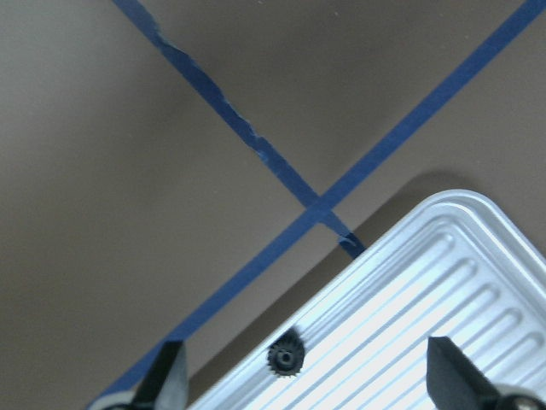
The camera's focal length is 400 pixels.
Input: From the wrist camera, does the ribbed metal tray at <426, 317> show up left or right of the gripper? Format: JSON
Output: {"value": "right"}
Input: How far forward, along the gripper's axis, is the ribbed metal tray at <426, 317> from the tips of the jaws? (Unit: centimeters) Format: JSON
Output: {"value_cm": 6.5}
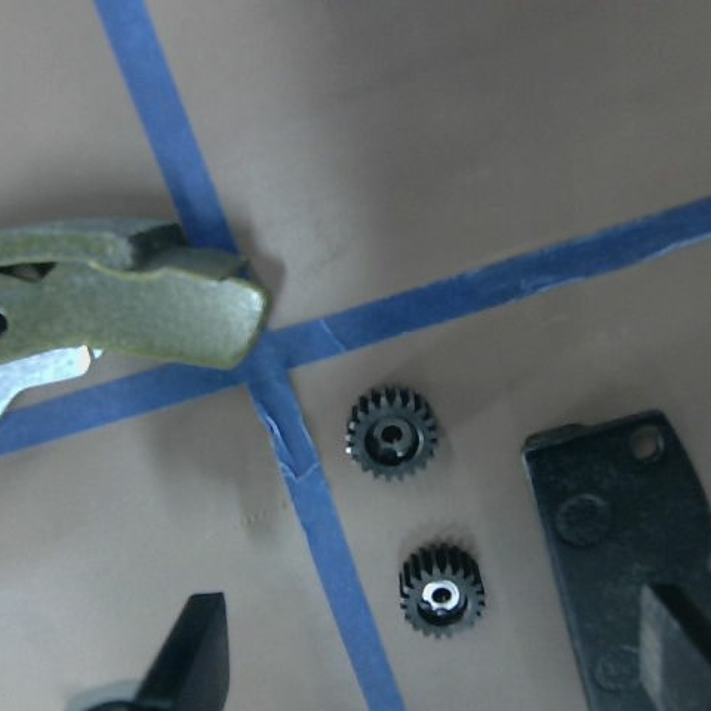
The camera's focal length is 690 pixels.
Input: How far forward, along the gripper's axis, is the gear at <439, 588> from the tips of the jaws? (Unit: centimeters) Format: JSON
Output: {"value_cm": 1.6}
